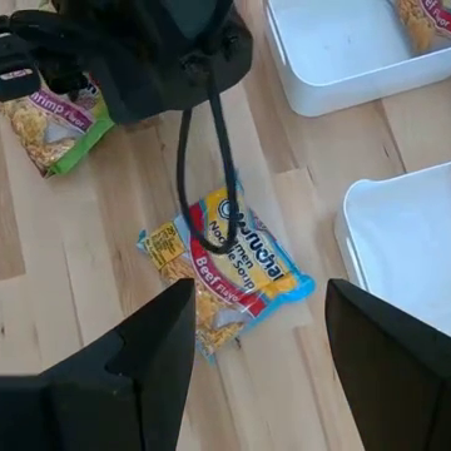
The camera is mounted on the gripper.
**Question:** Would moving the gripper 25 inches in its pointing direction leave it still before the bins near column 407, row 238?
**Answer:** No

**Question:** Is the bins near column 407, row 238 leftwards compared to the claw?
**Answer:** No

**Question:** What is the forward (approach-axis) distance from the jaw tips to the beef packet near column 226, row 271?
**Answer:** 8.9 inches forward.

